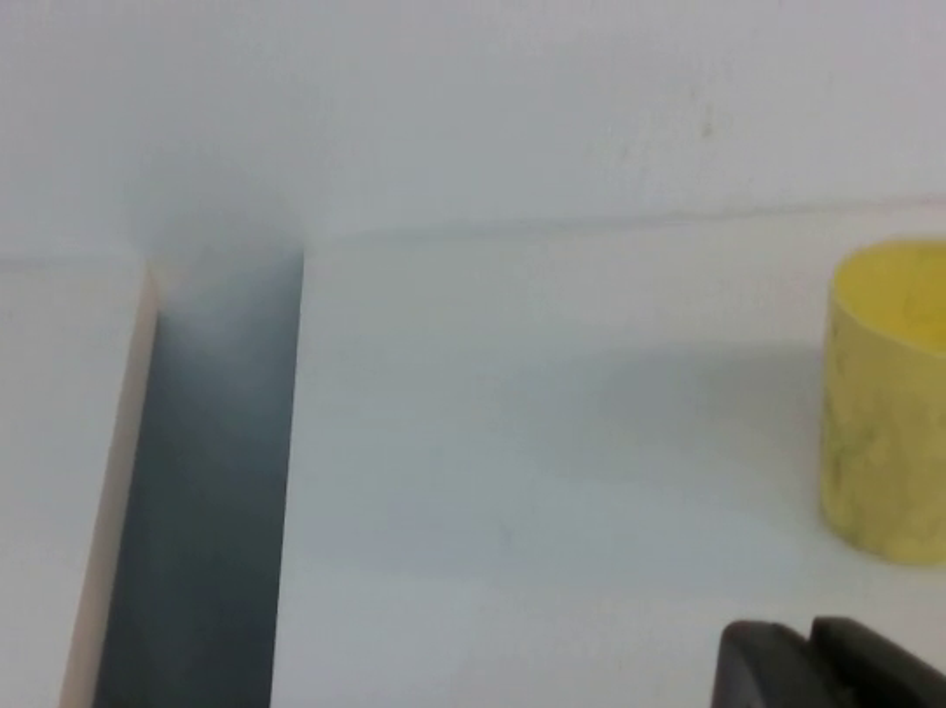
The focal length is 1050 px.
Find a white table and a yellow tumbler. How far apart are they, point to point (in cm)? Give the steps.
White table: pixel (527, 525), depth ≈ 40.7 cm
Yellow tumbler: pixel (885, 398), depth ≈ 34.1 cm
Gap across the image ≈ 11.5 cm
Depth gap = 40.7 - 34.1 = 6.6 cm
Total distance = √(gap across the image² + depth gap²) = √(11.5² + 6.6²) = 13.3 cm
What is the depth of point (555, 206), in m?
0.60
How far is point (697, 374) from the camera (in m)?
0.48
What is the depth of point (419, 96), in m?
0.56
